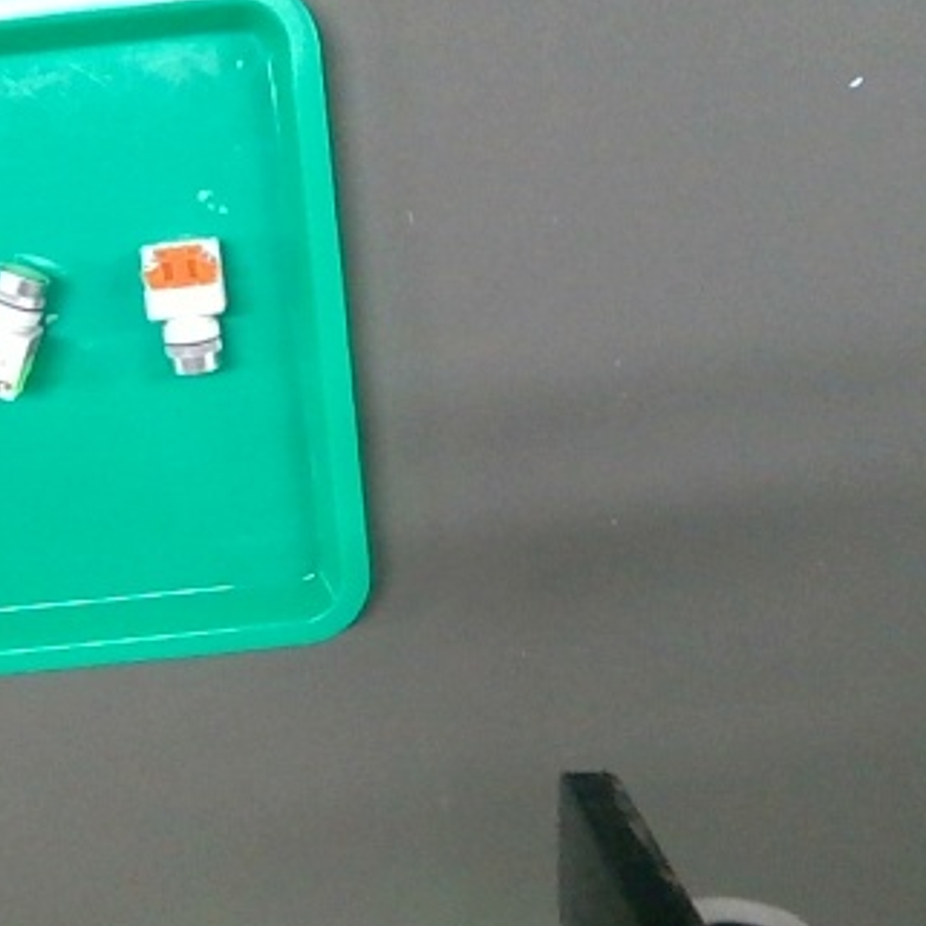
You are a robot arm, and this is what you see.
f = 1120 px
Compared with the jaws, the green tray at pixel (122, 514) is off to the left.
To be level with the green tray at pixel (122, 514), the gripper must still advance 42.9cm.
